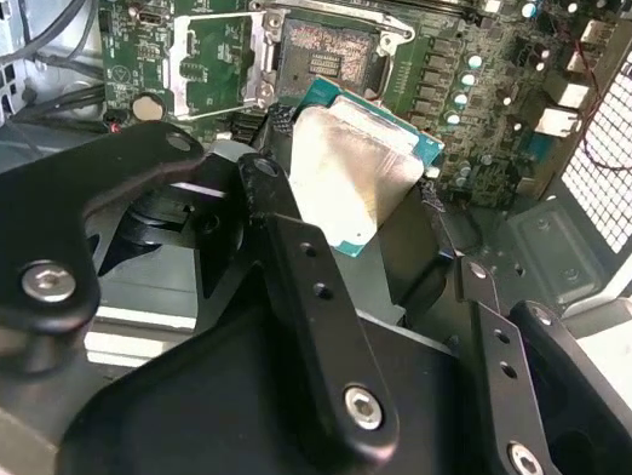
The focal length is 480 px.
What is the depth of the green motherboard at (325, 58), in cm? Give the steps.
Physical size ≈ 29.4 cm
Edges: (104, 58), (570, 58)
Size in pixels = 570 - 104 = 466 px
Depth = focal length * physical size / size in pixels = 480 * 29.4 / 466 = 30.3 cm
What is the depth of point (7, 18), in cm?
21.9
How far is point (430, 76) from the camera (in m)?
0.31
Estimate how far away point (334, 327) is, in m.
0.07
